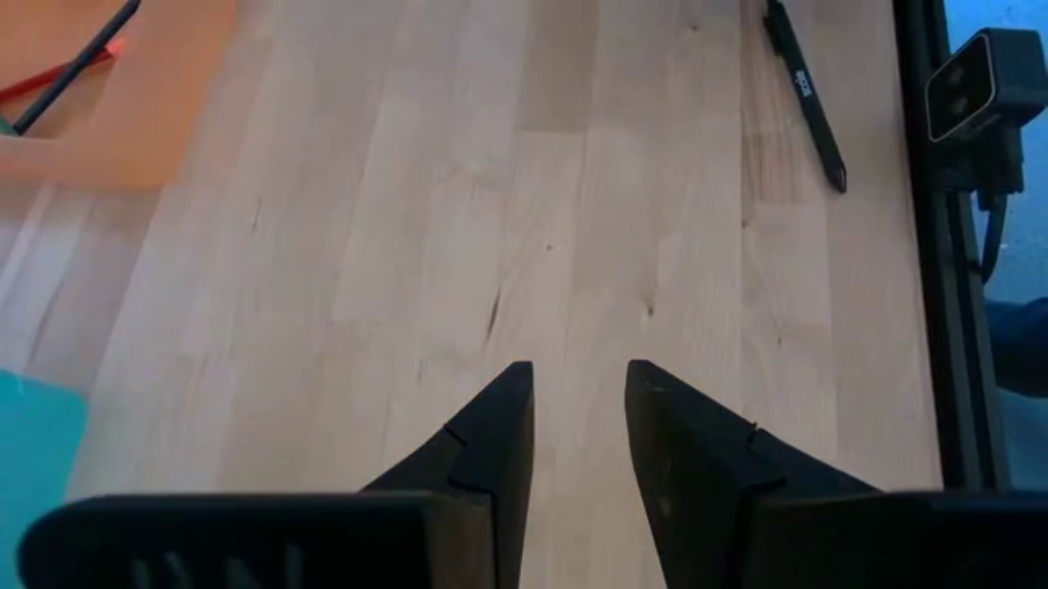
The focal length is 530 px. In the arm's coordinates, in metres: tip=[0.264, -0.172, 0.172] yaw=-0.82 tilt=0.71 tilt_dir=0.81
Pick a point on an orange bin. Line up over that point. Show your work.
Orange bin: pixel (107, 139)
Spot straight below the gripper: (567, 459)
Gap right in the picture ≈ -0.266 m
Gap up in the picture ≈ 0.176 m
Picture right, in the arm's axes = (cos(yaw), sin(yaw)) = (cos(-0.82), sin(-0.82)) = (0.682, -0.731)
Picture up, in the arm's axes = (-sin(yaw), cos(yaw)) = (0.731, 0.682)
Move = gap right × picture right + gap up × picture up = -0.266 × (0.682, -0.731) + 0.176 × (0.731, 0.682) = (-0.053, 0.314) m
New position = tip + move = (0.264, -0.172) + (-0.053, 0.314) = (0.211, 0.142) m
Length of the move = √((-0.053)² + 0.314²) = 0.318 m
Lined up before moving (within 0.02 m)? 0.318 ≥ 0.02, so no
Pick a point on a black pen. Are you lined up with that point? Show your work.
Black pen: pixel (798, 67)
Spot straight below the gripper: (567, 459)
Gap right in the picture ≈ 0.150 m
Gap up in the picture ≈ 0.232 m
Picture right, in the arm's axes = (cos(yaw), sin(yaw)) = (cos(-0.82), sin(-0.82)) = (0.682, -0.731)
Picture up, in the arm's axes = (-sin(yaw), cos(yaw)) = (0.731, 0.682)
Move = gap right × picture right + gap up × picture up = 0.150 × (0.682, -0.731) + 0.232 × (0.731, 0.682) = (0.272, 0.049) m
New position = tip + move = (0.264, -0.172) + (0.272, 0.049) = (0.536, -0.123) m
Length of the move = √(0.272² + 0.049²) = 0.276 m
Lined up (within 0.02 m)? 0.276 ≥ 0.02, so no
